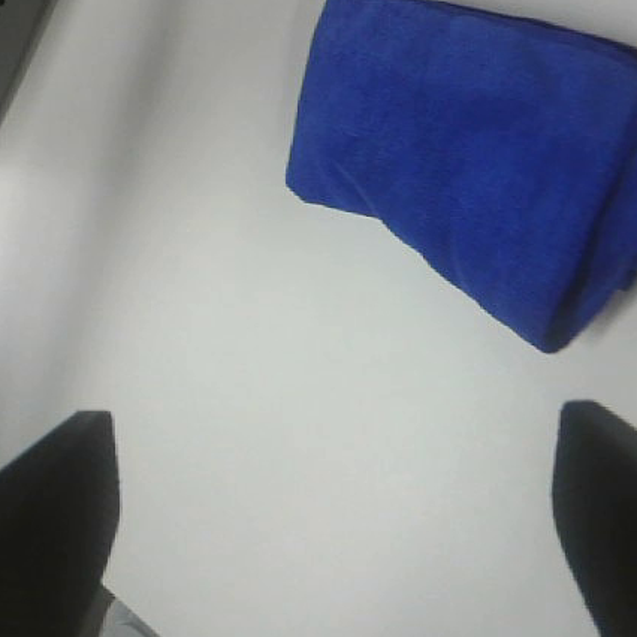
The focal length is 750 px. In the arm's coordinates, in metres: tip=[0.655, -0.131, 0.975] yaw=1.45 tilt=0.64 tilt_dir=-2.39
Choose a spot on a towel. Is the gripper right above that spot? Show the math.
Towel: at (497, 159)
Spot straight below the gripper: (576, 356)
Error right in the picture ≈ -0.022 m
Error up in the picture ≈ 0.078 m
Picture right, in the arm's axes = (cos(yaw), sin(yaw)) = (cos(1.45), sin(1.45)) = (0.121, 0.993)
Picture up, in the arm's axes = (-sin(yaw), cos(yaw)) = (-0.993, 0.121)
Move = error right × picture right + error up × picture up = -0.022 × (0.121, 0.993) + 0.078 × (-0.993, 0.121) = (-0.080, -0.012) m
New position = tip + move = (0.655, -0.131) + (-0.080, -0.012) = (0.575, -0.143) m
Distance to move = √((-0.080)² + (-0.012)²) = 0.081 m
Lined up (within 0.02 m)? 0.081 ≥ 0.02, so no
